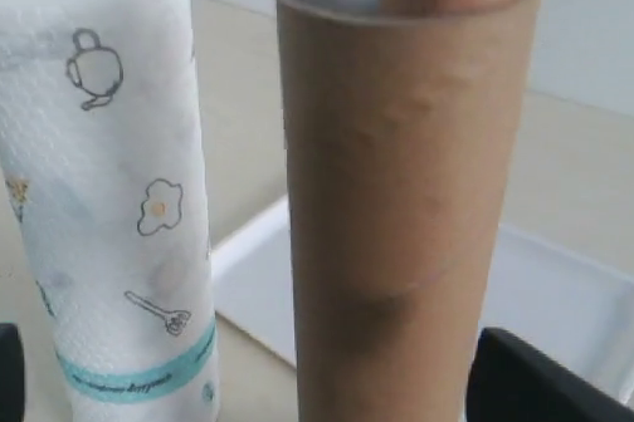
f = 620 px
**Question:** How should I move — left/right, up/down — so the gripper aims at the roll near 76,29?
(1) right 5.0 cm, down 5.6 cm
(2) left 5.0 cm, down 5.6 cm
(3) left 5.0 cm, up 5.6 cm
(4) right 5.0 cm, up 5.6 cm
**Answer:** 3

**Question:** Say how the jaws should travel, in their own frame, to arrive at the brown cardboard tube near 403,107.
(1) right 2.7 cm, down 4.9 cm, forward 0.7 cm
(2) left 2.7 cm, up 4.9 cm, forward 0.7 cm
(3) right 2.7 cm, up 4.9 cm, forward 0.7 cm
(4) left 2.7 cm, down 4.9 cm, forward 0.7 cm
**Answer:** 3

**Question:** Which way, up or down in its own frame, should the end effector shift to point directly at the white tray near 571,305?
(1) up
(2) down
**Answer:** 2

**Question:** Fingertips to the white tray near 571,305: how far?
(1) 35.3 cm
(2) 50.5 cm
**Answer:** 1

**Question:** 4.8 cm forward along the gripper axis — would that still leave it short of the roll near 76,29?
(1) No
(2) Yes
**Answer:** 2

